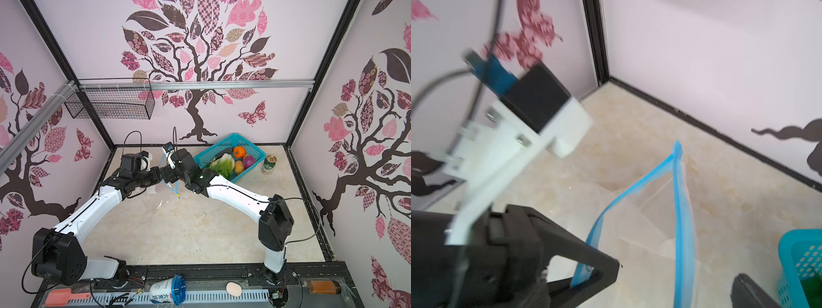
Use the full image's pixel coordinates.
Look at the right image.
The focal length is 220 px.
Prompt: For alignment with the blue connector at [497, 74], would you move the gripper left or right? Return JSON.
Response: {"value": "left"}

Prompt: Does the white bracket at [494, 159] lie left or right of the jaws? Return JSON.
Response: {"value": "left"}

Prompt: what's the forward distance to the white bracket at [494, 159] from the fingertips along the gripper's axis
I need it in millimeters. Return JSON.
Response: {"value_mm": 44}

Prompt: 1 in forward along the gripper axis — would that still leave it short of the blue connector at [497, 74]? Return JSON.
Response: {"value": true}

